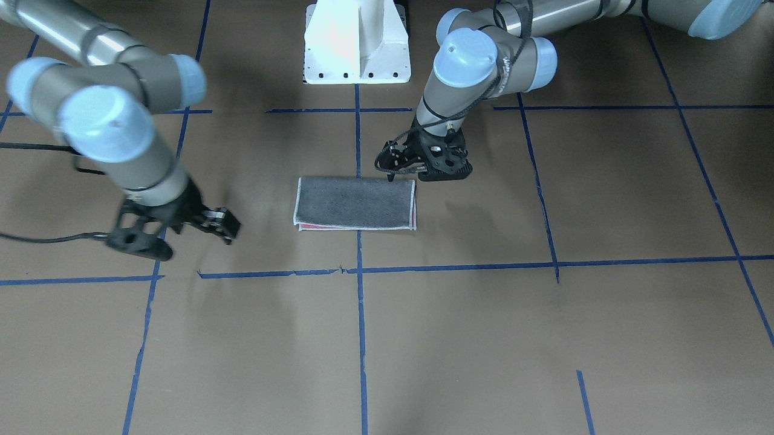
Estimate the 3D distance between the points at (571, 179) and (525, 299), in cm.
31.5
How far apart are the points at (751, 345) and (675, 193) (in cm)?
33.4
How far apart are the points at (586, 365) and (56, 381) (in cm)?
95.2
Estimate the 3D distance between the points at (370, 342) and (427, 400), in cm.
14.2
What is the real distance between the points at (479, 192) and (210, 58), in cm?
73.9
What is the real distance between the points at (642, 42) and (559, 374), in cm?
92.5
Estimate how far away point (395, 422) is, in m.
0.725
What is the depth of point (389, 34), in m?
1.058
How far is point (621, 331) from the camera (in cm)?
80.8
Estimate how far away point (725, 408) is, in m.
0.757
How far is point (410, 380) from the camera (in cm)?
75.3
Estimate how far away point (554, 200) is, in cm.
91.8
